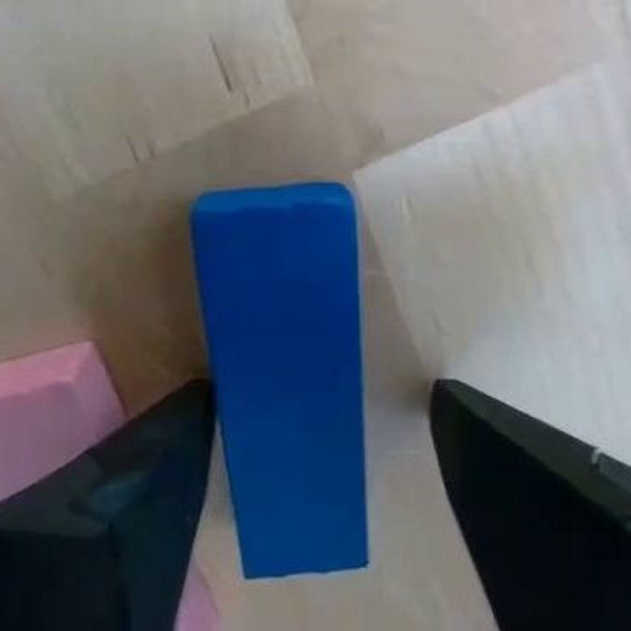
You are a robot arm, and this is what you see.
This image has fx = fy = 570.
### The blue bar block located at (277, 367) is the target. How far do I shift sideways and vertically to align?
0.009 meters to the left / 0.018 meters up

### Find the left/right offset of the pink block located at (28, 421) relative to the tips of the gripper.
0.050 meters to the left

